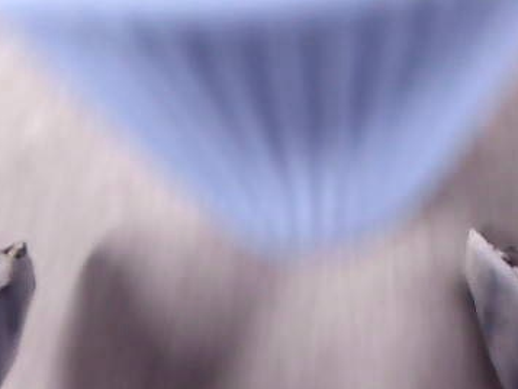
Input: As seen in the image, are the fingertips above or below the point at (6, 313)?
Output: above
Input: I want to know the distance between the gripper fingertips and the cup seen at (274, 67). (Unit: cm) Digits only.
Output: 8.3
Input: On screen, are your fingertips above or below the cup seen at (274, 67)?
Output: below
